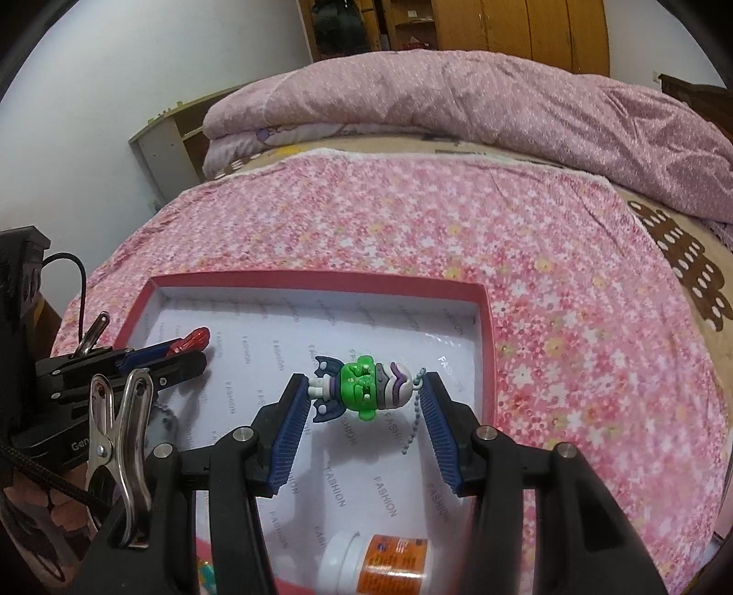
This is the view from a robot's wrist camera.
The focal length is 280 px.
Given point column 501, row 267 and point column 222, row 265, return the one farther from the camera. Point column 222, row 265.
farther from camera: point column 457, row 345 than point column 239, row 336? No.
What distance is point column 407, row 498 from the camera at? A rough figure will do. 12 centimetres.
Distance of point column 186, row 399 from the lens? A rough figure will do. 17 centimetres.
Depth reading at point column 572, row 349? A rough figure will do. 13 centimetres.
